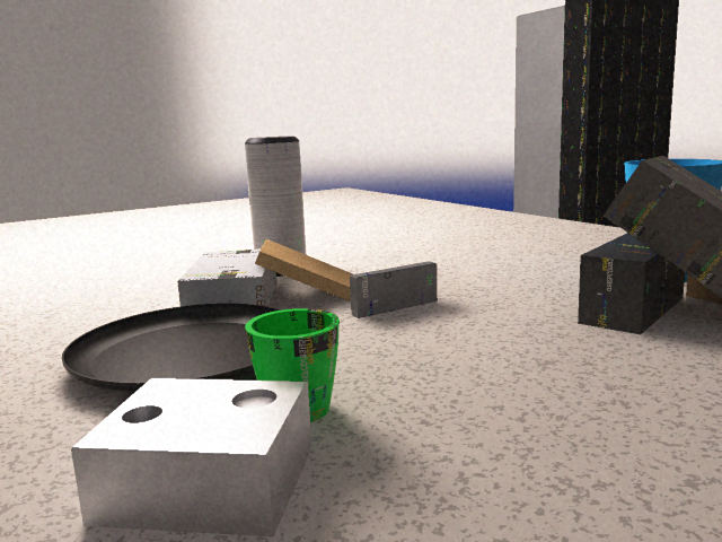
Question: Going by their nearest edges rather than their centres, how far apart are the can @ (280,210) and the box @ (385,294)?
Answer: 14.9 cm

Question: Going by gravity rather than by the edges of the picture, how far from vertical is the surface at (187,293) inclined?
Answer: 0 degrees

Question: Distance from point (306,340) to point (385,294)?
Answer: 19.6 cm

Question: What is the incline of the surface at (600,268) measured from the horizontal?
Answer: 90 degrees

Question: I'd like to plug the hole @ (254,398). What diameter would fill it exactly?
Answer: 1.9 cm

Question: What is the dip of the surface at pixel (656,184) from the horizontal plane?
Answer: 90 degrees

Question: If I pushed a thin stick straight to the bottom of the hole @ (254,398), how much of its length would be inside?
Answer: 0.4 cm

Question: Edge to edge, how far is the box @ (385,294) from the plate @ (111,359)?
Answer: 5.4 cm

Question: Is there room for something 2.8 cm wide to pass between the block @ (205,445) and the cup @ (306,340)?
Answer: No

